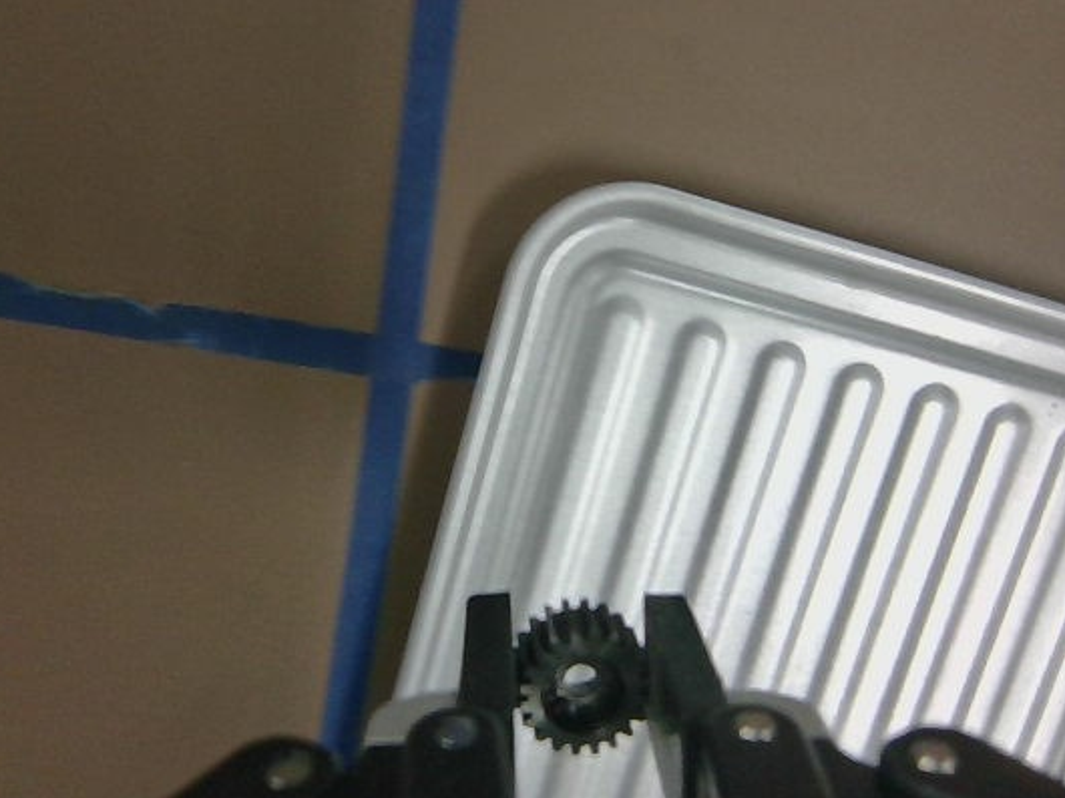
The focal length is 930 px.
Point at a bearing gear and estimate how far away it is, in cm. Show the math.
Location: (581, 664)
Edge pixels: (577, 607), (587, 745)
Size in pixels = sqrt((587 - 577)**2 + (745 - 607)**2) = 138 px
Real size ~ 2.0 cm
Distance from the camera = focal length * real size / size in pixels = 930 * 2.0 / 138 = 13.5 cm
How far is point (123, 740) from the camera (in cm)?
22.9
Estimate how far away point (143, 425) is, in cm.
21.6
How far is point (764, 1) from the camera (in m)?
0.212
